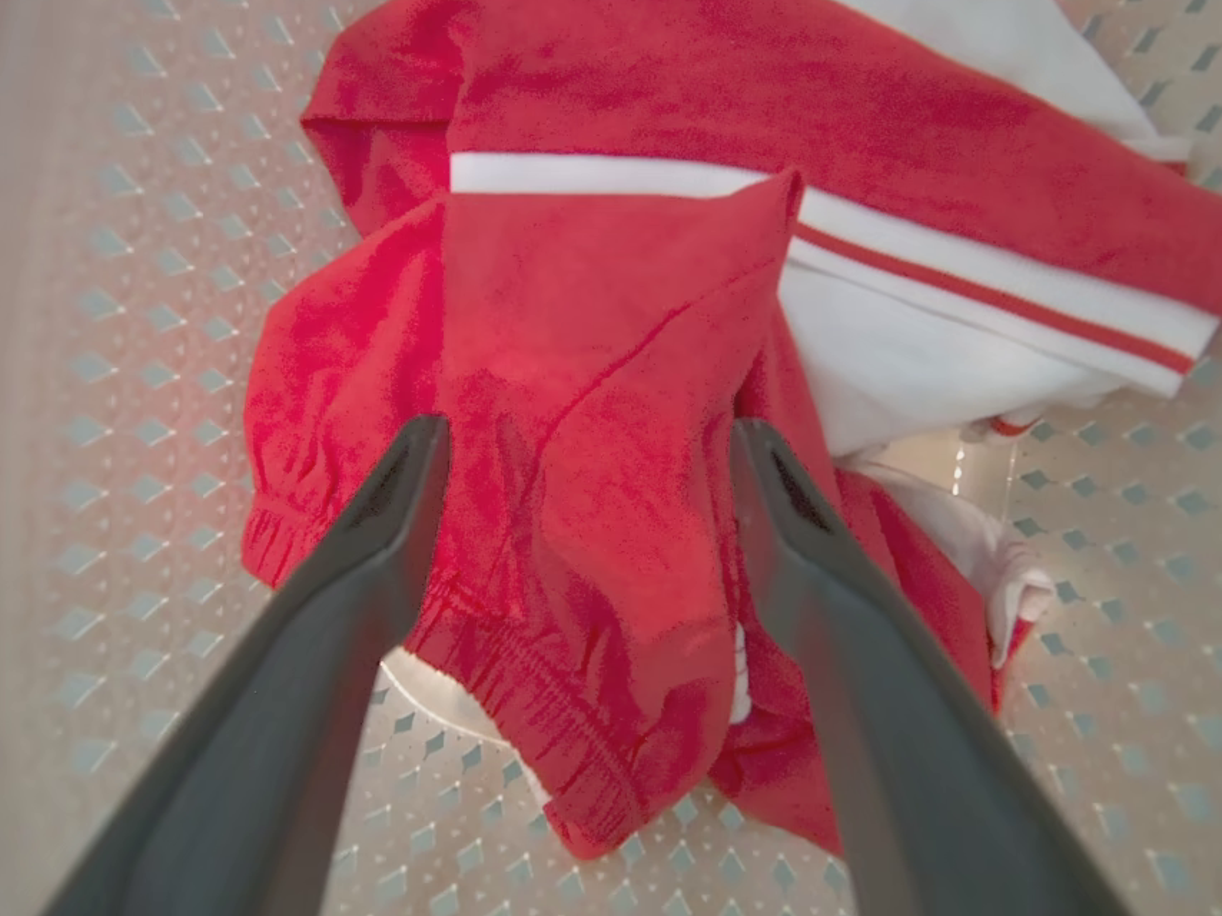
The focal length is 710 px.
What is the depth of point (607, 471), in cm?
13.0
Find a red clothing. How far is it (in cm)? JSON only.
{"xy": [656, 80], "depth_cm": 15.1}
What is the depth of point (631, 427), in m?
0.130
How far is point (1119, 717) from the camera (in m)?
0.161
